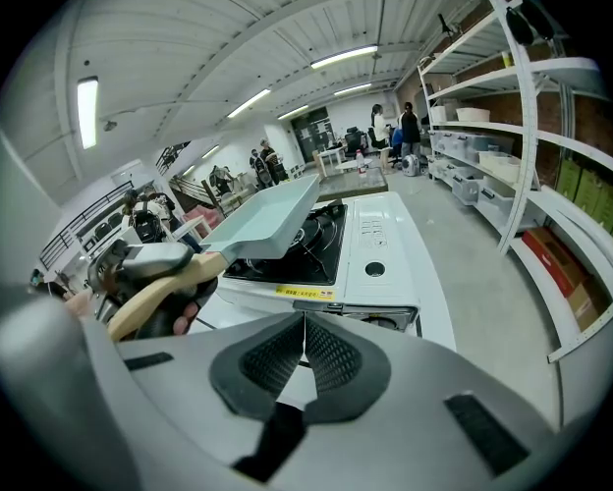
I'd like the distance from the camera to the pan at [268, 226]. -> approx. 0.258 meters
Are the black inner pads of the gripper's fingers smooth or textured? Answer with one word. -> Textured
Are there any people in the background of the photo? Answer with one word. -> Yes
am i right that the stove at [371, 255] is further from camera than the spot at pixel [259, 311] -> no
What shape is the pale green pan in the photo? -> Rectangular
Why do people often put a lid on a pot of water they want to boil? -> To trap heat
I'd like the distance from the camera to the spot at pixel [333, 209]. -> approx. 0.314 meters
